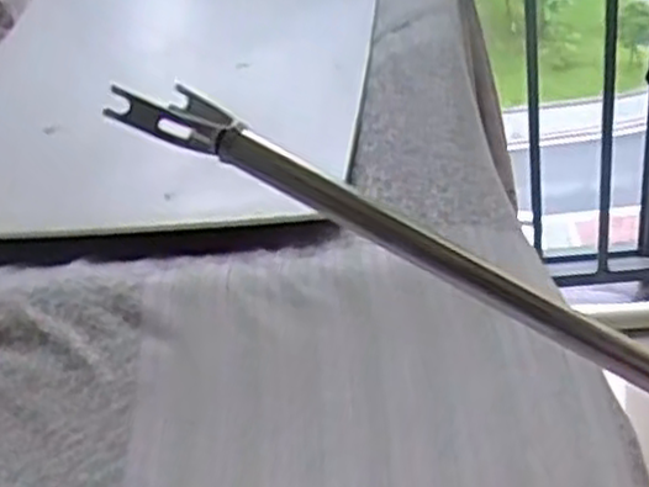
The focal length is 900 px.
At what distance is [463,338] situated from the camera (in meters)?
0.559

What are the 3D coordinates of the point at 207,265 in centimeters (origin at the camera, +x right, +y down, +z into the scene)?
(-8.1, 1.7, 66.8)

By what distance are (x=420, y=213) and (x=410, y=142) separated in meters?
0.103

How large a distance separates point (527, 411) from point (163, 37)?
655 millimetres

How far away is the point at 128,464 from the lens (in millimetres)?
541

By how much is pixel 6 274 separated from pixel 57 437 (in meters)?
0.176

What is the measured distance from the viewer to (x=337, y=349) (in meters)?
0.578

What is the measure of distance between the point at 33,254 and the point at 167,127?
12.82 inches

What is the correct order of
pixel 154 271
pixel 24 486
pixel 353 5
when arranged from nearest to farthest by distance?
pixel 24 486 < pixel 154 271 < pixel 353 5

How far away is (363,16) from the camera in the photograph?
947mm

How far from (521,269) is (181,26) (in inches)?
20.21

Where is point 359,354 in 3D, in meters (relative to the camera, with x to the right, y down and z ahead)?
(0.023, 0.070, 0.570)

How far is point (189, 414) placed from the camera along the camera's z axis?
0.559 metres

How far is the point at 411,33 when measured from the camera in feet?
2.896

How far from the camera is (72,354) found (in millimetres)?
615

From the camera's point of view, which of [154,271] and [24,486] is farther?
[154,271]

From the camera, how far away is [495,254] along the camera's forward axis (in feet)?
2.134

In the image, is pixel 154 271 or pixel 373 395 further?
pixel 154 271

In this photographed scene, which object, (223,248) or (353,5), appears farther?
(353,5)

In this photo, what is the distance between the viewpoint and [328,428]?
0.536 m

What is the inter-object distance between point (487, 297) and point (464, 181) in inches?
11.22

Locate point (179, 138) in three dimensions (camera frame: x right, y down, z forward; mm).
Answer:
(-65, -47, 435)

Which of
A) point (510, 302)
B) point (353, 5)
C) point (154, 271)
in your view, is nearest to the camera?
point (510, 302)
